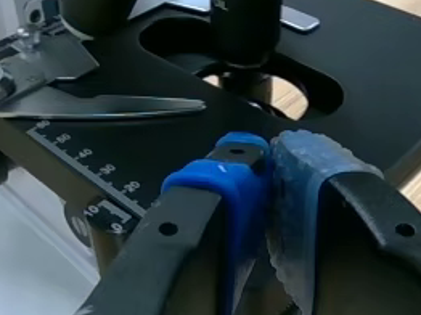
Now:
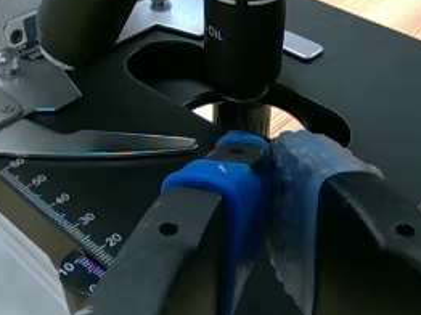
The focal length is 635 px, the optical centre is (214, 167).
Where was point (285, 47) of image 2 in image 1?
[283, 20]
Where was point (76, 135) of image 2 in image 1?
[95, 100]
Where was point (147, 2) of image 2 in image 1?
out of view
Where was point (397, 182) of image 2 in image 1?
[386, 135]
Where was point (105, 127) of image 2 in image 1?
[120, 92]
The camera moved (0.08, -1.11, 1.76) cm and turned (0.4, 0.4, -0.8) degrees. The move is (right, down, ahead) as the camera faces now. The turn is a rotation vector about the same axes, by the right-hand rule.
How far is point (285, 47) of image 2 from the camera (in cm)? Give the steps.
In image 1: (283, 20)
Lens distortion: small
Without the rotation = (283, 20) rotated by (-0.4, -0.4, 0.8) degrees = (280, 26)
Disparity in y = 26 - 47 = -21 px
Pixels from centre = 26 - 167 = -141 px
Depth = (focal length * move down - pixels from centre * move ahead) / disparity = (635 * (-1.11) - (-141) * 1.76) / (-21) = (-704.85 - (-248.16)) / (-21) = -456.69 / (-21) = 21.7 cm
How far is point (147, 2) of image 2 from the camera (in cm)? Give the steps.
In image 1: out of view, so can't triangulate
Estimated depth ≈ 23.3 cm
